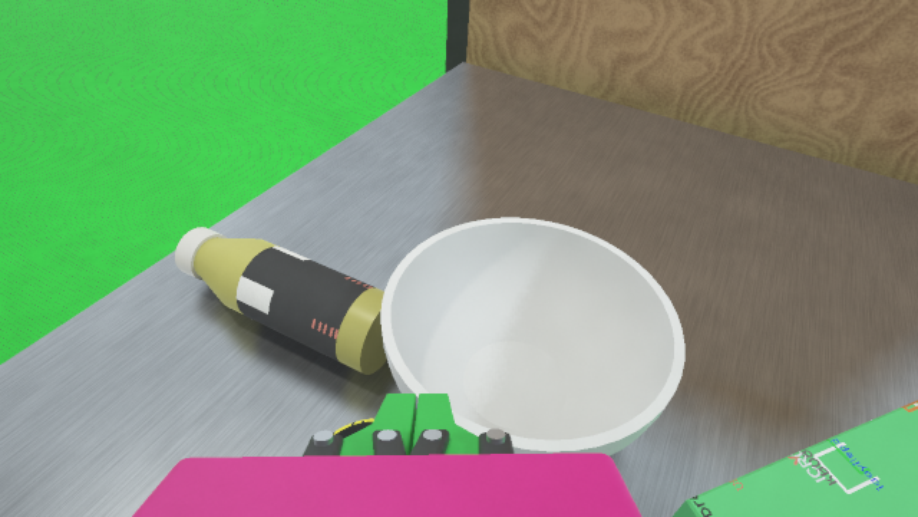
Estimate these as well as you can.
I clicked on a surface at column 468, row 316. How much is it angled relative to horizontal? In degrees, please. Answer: 42
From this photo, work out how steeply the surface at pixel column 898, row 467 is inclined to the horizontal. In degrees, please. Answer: 0
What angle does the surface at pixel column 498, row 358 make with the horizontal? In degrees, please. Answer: 0
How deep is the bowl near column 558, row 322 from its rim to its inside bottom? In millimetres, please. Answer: 59
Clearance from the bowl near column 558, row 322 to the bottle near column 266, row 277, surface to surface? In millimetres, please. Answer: 4
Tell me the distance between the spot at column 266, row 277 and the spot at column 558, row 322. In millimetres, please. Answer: 165
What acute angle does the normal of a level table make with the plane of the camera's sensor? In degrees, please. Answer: 42
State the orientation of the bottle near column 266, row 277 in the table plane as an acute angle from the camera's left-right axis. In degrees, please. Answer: 27
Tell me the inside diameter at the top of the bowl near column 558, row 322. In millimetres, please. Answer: 130
